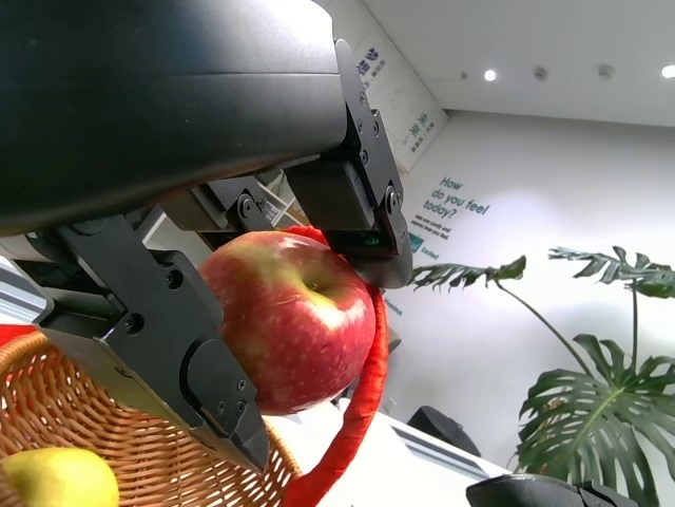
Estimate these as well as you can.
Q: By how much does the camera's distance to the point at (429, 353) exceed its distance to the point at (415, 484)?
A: 2.57 meters
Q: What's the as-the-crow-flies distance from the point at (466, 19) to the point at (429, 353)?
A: 2.46 meters
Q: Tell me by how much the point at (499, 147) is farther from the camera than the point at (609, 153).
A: 0.72 meters
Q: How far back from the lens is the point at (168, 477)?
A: 0.27 meters
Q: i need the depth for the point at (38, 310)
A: 0.42 meters
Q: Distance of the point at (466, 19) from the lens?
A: 2.98 meters
